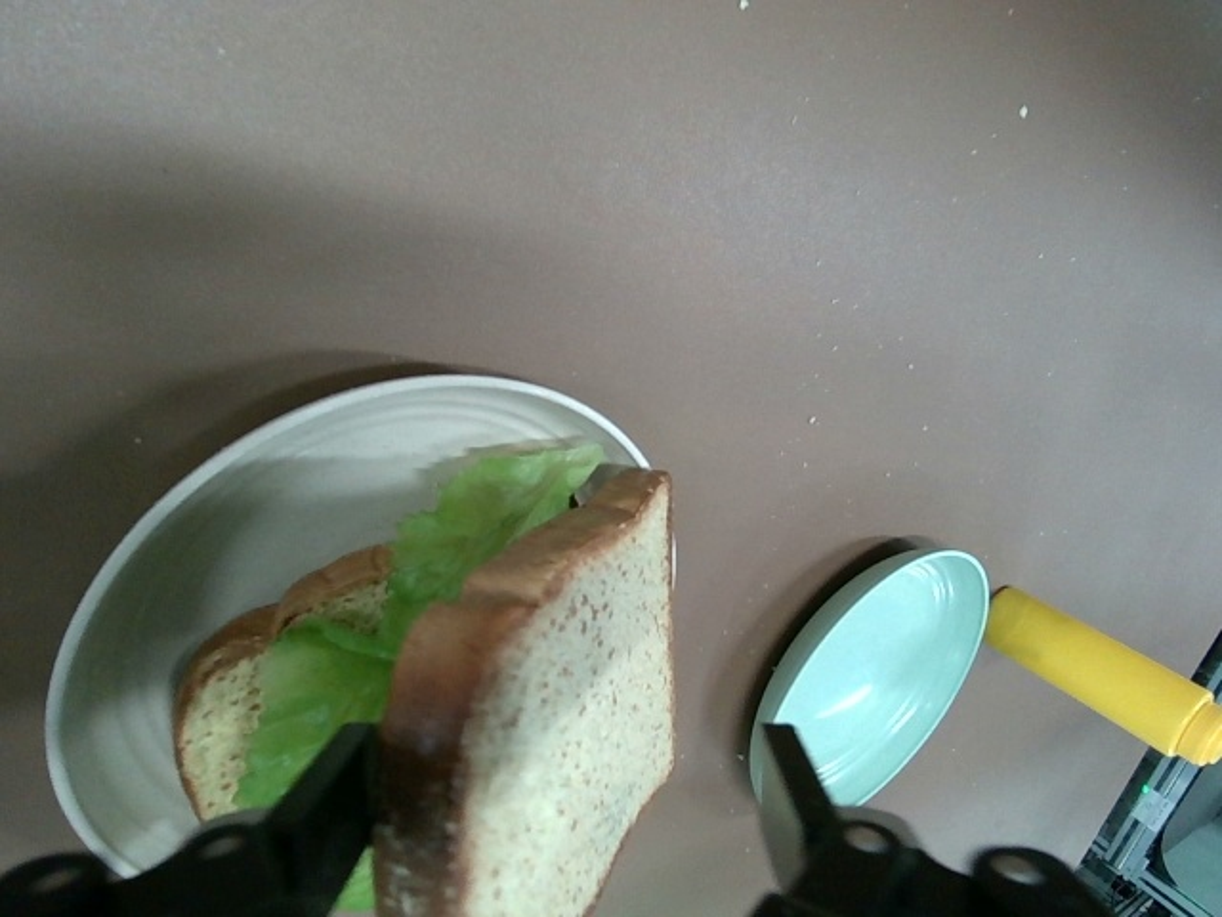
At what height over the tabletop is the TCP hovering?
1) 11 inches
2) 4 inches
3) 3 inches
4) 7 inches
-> 2)
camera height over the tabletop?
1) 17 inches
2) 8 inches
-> 2)
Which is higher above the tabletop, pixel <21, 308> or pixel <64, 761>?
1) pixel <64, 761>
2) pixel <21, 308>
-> 1)
